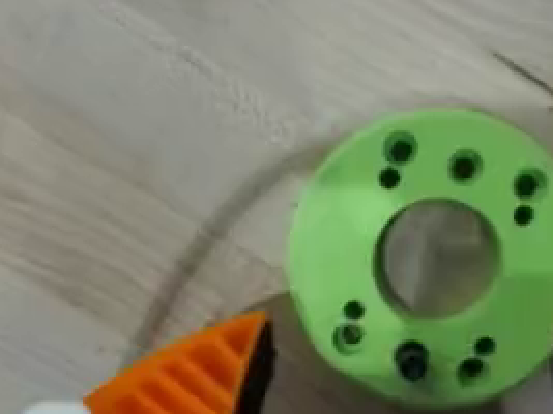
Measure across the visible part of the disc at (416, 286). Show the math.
Real span ≈ 8.6 cm
Opposite edges: (354, 380), (521, 131)
Span in the image = √((521 − 354)² + (380 − 131)²) = 300 px
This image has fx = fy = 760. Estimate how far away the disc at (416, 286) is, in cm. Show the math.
Distance from the camera = focal length × real span / span in the image = 760 × 8.6 / 300 = 21.8 cm
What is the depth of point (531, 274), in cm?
21.7
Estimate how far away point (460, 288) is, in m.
0.235
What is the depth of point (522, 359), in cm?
22.0
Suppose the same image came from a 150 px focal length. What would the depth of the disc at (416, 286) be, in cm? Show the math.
Distance from the camera = focal length × real span / span in the image = 150 × 8.6 / 300 = 4.3 cm
